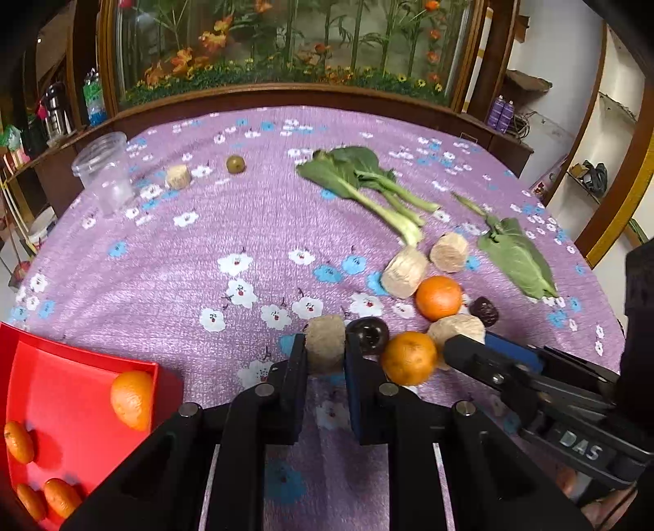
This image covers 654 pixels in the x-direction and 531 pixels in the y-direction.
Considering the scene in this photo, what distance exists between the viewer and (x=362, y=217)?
0.794 feet

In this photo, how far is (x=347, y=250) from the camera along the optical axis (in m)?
0.209

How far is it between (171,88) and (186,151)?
940mm

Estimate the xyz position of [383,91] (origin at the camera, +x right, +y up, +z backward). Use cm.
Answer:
(28.1, 90.0, -96.8)

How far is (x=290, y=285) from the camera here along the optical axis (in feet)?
0.598

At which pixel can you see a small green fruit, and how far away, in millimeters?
(235, 163), 270 millimeters

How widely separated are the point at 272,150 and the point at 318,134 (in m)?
0.112

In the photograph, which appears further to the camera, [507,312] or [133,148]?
[133,148]

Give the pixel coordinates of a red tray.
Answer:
(61, 392)

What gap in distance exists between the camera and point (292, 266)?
193 mm

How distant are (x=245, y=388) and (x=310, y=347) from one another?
5.5cm

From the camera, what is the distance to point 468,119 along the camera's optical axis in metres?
1.016

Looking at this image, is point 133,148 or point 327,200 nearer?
point 327,200

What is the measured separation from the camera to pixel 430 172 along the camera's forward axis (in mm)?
344

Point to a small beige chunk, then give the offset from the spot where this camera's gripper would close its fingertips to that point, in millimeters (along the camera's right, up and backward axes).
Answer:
(325, 345), offset (0, 2, 17)

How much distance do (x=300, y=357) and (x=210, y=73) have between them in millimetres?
1273

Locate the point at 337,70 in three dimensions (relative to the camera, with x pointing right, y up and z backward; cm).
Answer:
(5.4, 95.6, -88.7)

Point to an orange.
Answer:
[409, 358]

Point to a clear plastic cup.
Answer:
(104, 172)

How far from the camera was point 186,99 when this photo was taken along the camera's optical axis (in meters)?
0.781

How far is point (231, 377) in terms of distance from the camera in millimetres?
135

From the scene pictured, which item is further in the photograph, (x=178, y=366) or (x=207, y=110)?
(x=207, y=110)

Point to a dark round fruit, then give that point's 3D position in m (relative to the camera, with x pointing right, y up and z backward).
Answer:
(370,335), at (0.026, -0.035, -0.141)
